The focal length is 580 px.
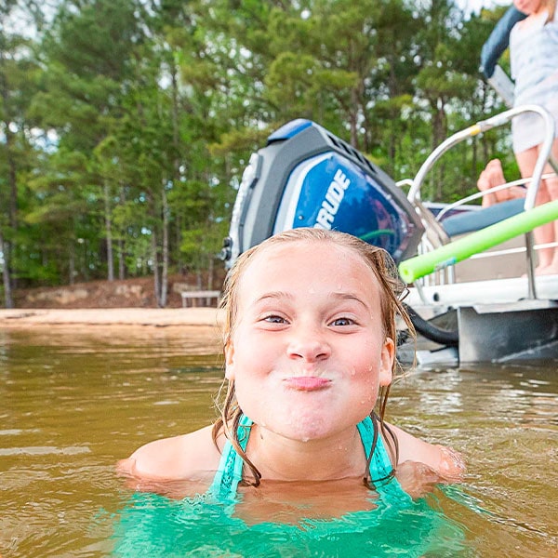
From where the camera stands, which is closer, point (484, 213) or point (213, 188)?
point (484, 213)

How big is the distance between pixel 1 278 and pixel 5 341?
19.3 m

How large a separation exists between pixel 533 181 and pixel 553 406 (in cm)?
140

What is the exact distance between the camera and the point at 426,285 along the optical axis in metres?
5.22

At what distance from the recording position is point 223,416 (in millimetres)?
1561

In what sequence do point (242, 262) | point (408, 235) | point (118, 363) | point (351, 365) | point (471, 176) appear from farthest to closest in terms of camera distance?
point (471, 176) → point (118, 363) → point (408, 235) → point (242, 262) → point (351, 365)

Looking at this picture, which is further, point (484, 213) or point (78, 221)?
point (78, 221)

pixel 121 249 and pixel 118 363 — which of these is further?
pixel 121 249

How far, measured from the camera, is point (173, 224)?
22359 mm

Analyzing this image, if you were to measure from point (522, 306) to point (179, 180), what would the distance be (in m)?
15.9

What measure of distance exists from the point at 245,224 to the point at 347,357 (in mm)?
2194

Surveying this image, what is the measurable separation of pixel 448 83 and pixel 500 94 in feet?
36.5

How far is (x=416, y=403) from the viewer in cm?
276

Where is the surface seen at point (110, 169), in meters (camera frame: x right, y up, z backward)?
(-5.47, 3.54, -18.92)

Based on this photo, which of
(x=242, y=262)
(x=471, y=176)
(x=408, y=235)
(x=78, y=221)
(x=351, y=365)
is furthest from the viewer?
(x=78, y=221)

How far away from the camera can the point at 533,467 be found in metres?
1.68

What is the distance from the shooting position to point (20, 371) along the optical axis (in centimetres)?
405

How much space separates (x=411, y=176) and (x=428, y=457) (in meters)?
16.8

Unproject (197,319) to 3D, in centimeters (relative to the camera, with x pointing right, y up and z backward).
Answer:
(-158, -79, -1133)

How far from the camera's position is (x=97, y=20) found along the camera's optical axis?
72.1 feet

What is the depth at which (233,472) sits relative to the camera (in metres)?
1.49

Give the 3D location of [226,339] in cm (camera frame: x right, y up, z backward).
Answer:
(-13, -16, -149)

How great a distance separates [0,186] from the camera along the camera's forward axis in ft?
78.1
